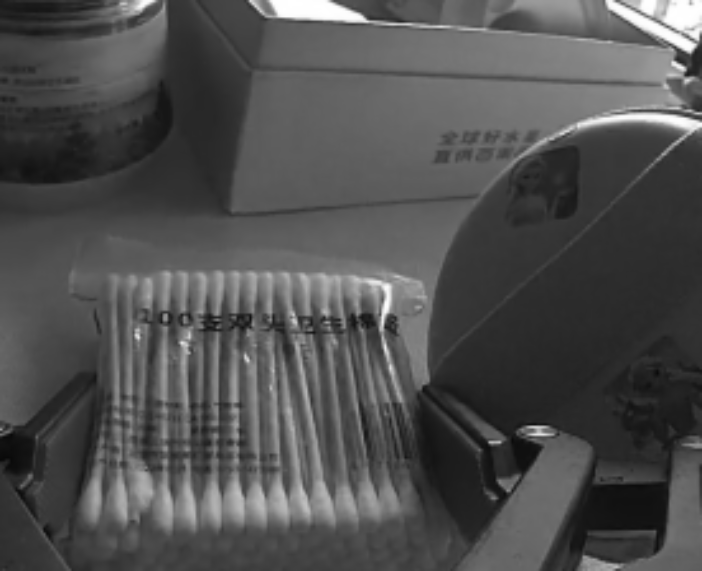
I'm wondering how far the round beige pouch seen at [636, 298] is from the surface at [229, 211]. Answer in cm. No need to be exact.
14
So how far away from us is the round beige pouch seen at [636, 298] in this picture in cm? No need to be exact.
12
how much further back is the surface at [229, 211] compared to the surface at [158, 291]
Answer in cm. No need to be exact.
8
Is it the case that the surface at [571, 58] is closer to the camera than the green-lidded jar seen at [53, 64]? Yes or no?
No.
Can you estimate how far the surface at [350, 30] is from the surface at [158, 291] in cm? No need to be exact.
10
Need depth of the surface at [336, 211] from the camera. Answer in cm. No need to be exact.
24
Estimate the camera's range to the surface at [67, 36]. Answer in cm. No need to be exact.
17
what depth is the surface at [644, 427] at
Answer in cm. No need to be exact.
12
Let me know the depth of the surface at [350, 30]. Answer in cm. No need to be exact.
20
